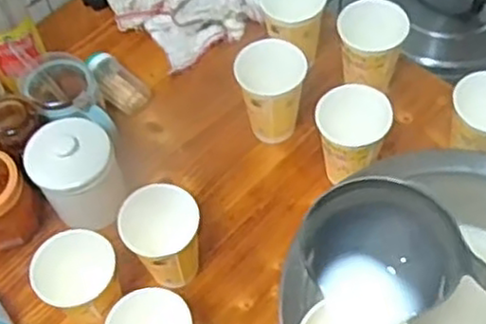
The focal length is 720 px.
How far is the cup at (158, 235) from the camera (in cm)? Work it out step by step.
Edges: (167, 183), (167, 288)
Real span ~ 10.7 cm
Span in pixels = 288 - 183 = 105 px
Depth = focal length * real span / span in pixels = 720 * 10.7 / 105 = 73.4 cm
